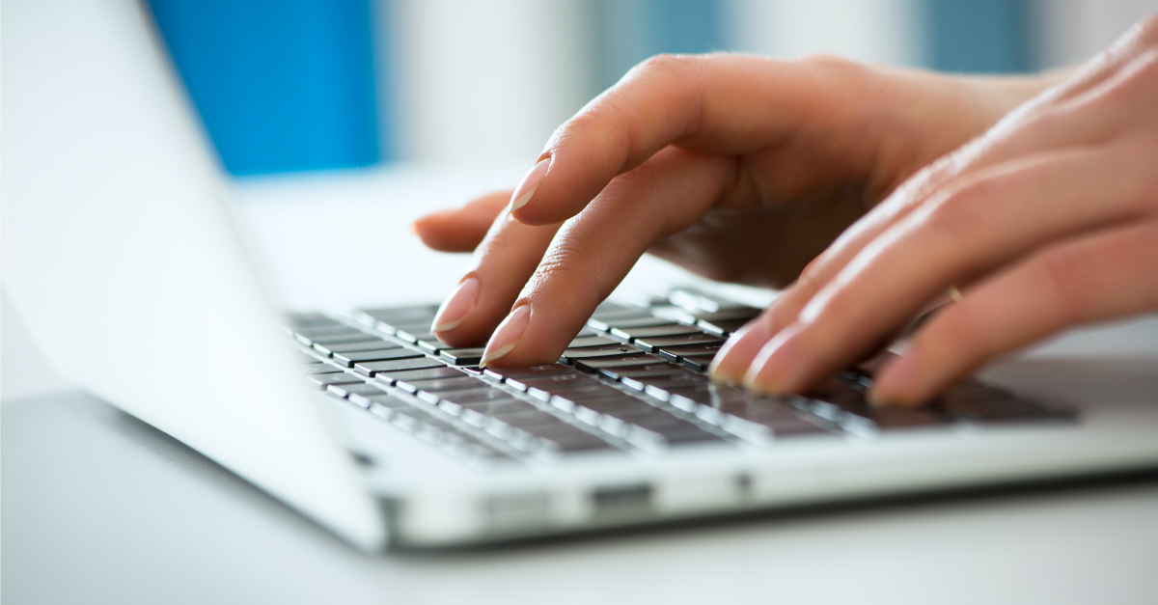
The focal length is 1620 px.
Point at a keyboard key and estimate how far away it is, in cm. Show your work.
Location: (396, 365)
Edge pixels: (354, 369), (445, 364)
Apparent size = sqrt((445 - 354)^2 + (369 - 364)^2) = 91 px
Physical size: about 1.9 cm
Distance = focal length * physical size / apparent size = 1620 * 1.9 / 91 = 33.8 cm
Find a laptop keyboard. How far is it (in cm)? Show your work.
Location: (602, 388)
Edge pixels: (307, 371), (1071, 418)
Apparent size = sqrt((1071 - 307)^2 + (418 - 371)^2) = 765 px
Physical size: about 14.1 cm
Distance = focal length * physical size / apparent size = 1620 * 14.1 / 765 = 29.9 cm
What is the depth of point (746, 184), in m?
0.47
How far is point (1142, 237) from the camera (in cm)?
30.1
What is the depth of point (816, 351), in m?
0.30
